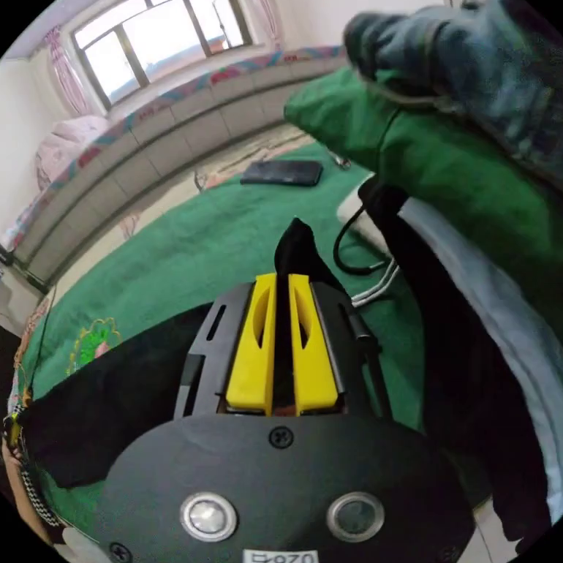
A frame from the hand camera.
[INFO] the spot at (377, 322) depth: 22.8 centimetres
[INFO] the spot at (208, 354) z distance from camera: 7.2 centimetres
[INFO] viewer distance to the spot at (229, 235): 37.8 centimetres
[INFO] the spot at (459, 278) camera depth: 8.5 centimetres
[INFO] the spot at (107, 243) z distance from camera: 57.5 centimetres
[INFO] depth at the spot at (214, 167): 62.0 centimetres
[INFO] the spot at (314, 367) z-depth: 6.8 centimetres
